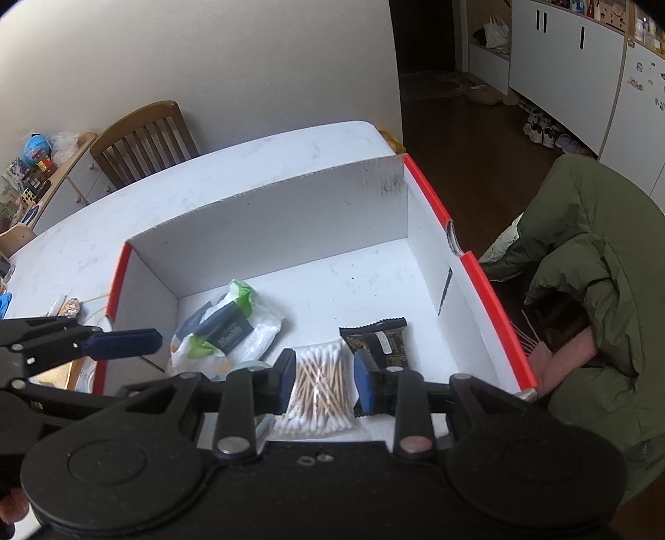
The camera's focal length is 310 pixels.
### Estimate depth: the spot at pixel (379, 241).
The depth of the spot at pixel (379, 241) is 32.5 cm.

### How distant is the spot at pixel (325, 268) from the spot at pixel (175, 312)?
The distance of the spot at pixel (175, 312) from the spot at pixel (325, 268) is about 18.0 cm.

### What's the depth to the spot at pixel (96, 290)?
The distance from the camera to the spot at pixel (96, 290) is 39.3 cm.

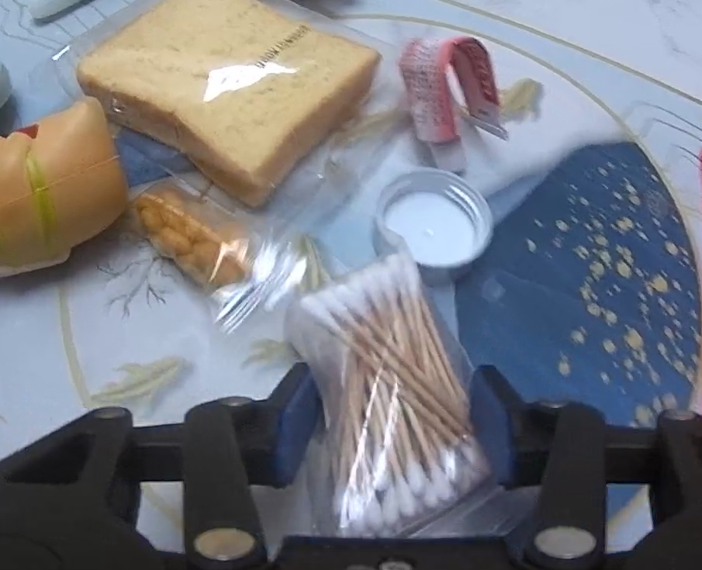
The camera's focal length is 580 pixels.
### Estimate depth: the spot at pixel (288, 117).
The depth of the spot at pixel (288, 117) is 19.8 cm.

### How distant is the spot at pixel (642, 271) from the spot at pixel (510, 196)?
The distance of the spot at pixel (510, 196) from the spot at pixel (642, 271) is about 6.1 cm.

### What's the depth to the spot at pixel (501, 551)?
The distance from the camera to the spot at pixel (501, 551) is 5.8 cm.

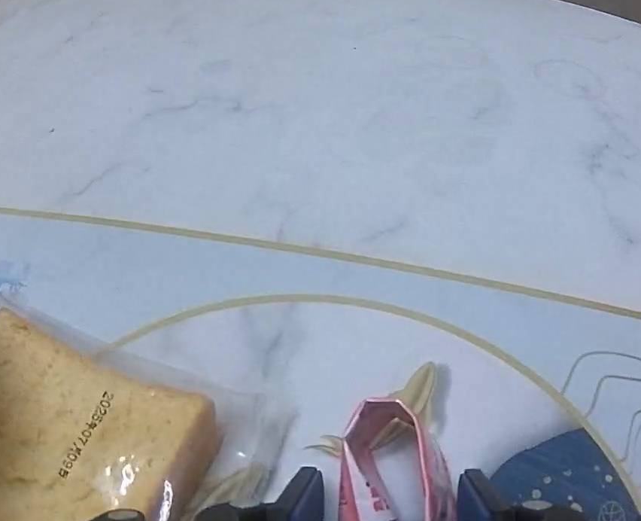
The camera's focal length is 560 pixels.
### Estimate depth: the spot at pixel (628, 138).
The depth of the spot at pixel (628, 138) is 27.2 cm.

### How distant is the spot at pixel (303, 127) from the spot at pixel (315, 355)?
The distance of the spot at pixel (315, 355) from the spot at pixel (303, 127) is about 13.2 cm.

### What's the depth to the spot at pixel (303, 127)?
The distance from the camera to the spot at pixel (303, 127) is 28.1 cm.

